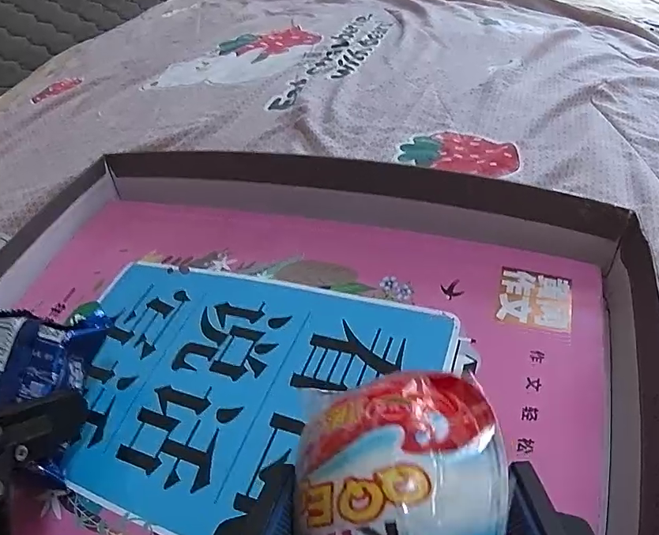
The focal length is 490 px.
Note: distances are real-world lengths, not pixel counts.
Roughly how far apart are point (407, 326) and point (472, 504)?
0.103 meters

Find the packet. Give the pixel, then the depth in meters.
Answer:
(16, 364), 0.148 meters

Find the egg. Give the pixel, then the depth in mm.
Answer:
(401, 509), 81 mm

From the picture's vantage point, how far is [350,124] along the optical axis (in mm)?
323

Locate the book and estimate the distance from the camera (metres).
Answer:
[550, 414], 0.144 metres

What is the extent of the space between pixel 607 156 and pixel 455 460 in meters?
0.265

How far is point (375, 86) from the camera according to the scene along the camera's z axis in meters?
0.365

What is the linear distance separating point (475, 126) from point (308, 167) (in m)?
0.136

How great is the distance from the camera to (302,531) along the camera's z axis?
0.295ft

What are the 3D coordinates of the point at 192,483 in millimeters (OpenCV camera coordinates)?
(-47, 68, 143)

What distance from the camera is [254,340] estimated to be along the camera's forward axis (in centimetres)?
18.6

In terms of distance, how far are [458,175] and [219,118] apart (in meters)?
0.213

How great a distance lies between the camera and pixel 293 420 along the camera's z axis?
0.157 m

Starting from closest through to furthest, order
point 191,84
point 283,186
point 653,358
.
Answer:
point 653,358, point 283,186, point 191,84

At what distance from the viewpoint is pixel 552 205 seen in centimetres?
20.0

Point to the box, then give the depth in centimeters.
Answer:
(369,175), 23.0 centimeters

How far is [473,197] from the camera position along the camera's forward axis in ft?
0.698

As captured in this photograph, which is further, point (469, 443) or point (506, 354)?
point (506, 354)

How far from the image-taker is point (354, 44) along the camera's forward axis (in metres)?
0.444

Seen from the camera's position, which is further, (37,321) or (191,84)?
(191,84)

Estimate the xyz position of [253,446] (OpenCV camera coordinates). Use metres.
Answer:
(-0.026, 0.058, 0.151)
